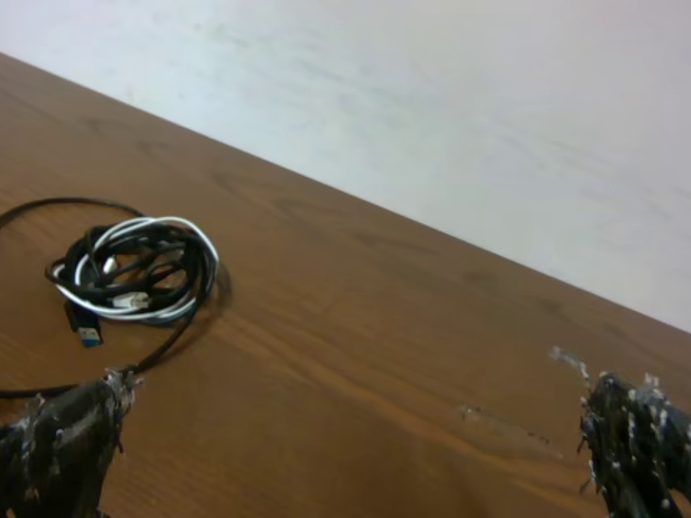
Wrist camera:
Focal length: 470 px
(1) Estimate how far from the lens the spot at (500, 79) is. A rough figure will do.
Solution: 53 centimetres
(2) Distance between the spot at (150, 377) and the spot at (137, 206) please
A rough figure will do.
Solution: 23 centimetres
(3) Find the real distance, not the image one, between the spot at (336, 351) and the spot at (657, 97). A rough figure will do.
Solution: 43 centimetres
(4) What is the Euclidean distance between the spot at (26, 225) and the spot at (500, 79)? A rough figure will do.
Solution: 50 centimetres
(5) Who's farther from the camera here, the spot at (150, 377) or the spot at (26, 225)?
Solution: the spot at (26, 225)
